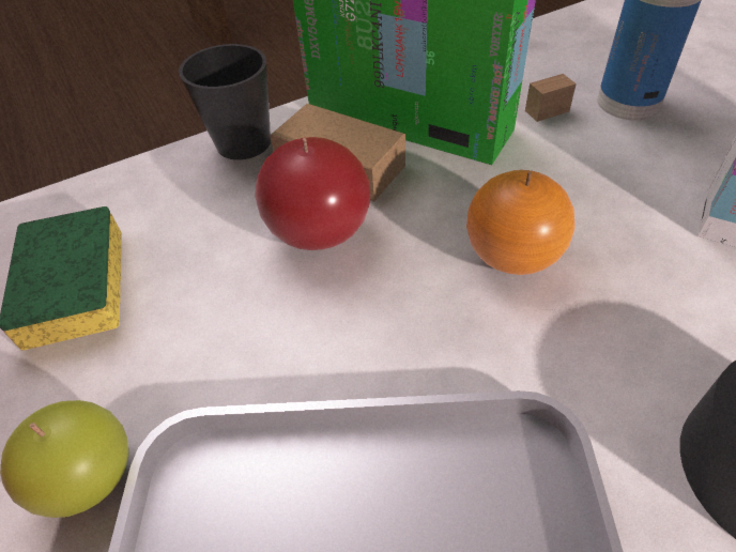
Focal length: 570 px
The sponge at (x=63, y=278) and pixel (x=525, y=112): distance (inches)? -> Approx. 16.6 inches.
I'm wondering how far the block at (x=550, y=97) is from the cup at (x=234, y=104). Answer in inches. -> Approx. 11.1 inches.
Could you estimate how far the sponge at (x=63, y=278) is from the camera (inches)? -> Approx. 15.5 inches.
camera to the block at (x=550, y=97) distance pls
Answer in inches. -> Approx. 20.4 inches.
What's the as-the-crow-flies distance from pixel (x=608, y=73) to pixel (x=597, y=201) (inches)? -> Approx. 5.8 inches.
